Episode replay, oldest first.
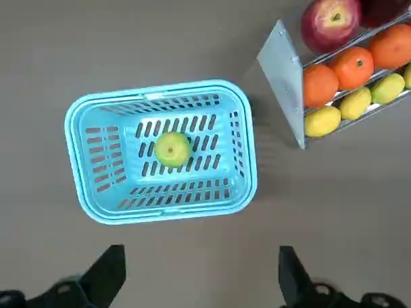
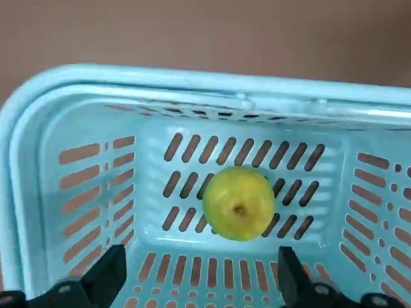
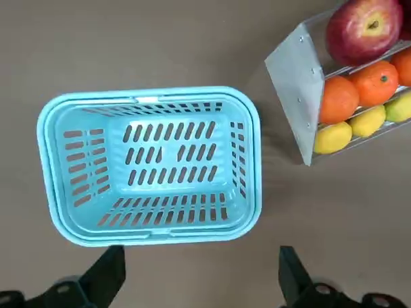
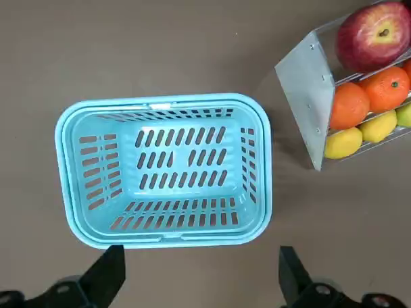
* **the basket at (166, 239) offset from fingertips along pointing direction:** 9.8 inches
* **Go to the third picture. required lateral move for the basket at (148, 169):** left
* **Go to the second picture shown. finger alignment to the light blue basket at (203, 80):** 0.0 inches to the right; 3.8 inches up
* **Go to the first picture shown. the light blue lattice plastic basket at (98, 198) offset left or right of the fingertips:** 8.8 inches to the left
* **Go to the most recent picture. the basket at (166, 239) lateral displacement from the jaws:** 3.0 inches to the left
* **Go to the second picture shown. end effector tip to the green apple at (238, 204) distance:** 4.6 inches
